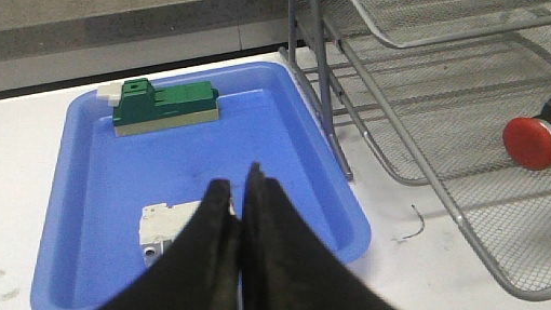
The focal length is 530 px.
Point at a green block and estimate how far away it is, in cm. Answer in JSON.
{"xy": [148, 108], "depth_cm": 58.0}
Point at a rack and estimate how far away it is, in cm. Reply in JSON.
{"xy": [441, 7], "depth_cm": 43.7}
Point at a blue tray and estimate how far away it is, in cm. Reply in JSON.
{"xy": [109, 176], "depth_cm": 53.4}
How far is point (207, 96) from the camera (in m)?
0.587
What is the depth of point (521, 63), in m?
0.625
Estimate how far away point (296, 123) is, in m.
0.545
